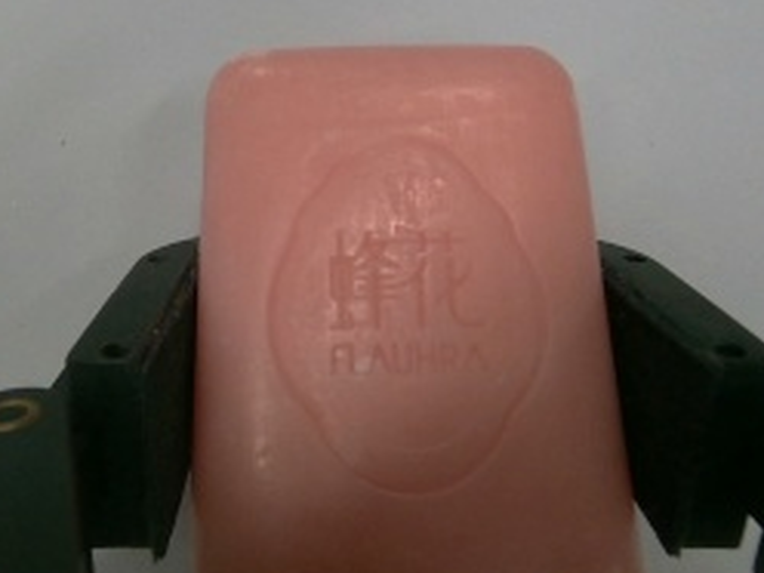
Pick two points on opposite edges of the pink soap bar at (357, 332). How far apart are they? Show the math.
Physical span ≈ 5.0 cm
Edge pixels: (198, 332), (605, 332)
Apparent span = 605 - 198 = 407 px
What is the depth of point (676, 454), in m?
0.073
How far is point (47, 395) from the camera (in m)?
0.068
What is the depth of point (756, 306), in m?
0.109
